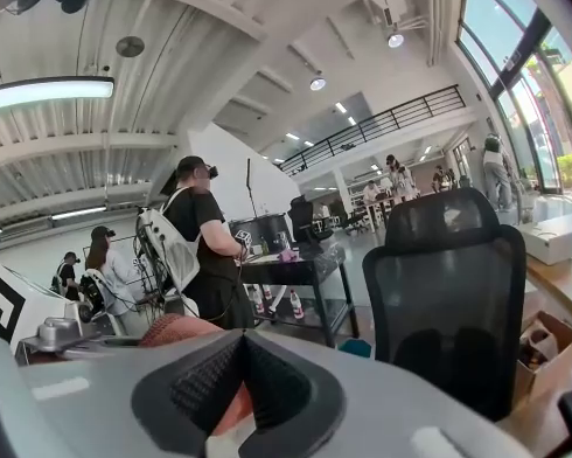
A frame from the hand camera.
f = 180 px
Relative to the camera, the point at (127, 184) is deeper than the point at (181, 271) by 2.04 metres.
